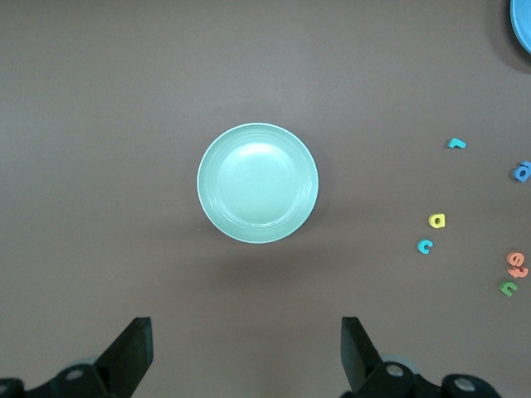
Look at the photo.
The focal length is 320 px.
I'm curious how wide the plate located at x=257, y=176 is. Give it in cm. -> 19.6
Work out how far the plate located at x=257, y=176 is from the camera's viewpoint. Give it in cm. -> 54.2
